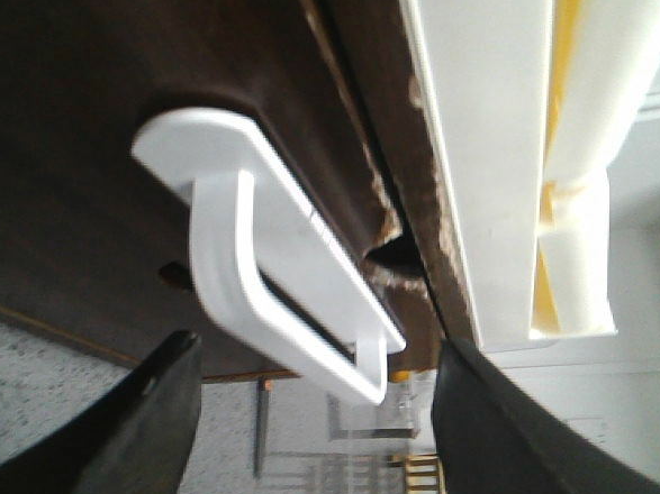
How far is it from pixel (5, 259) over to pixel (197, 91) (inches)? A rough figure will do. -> 4 in
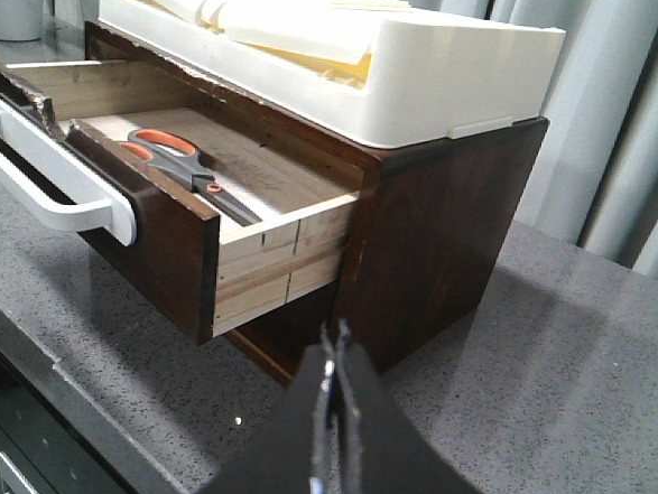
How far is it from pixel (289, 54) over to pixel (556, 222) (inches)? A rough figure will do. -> 22 in
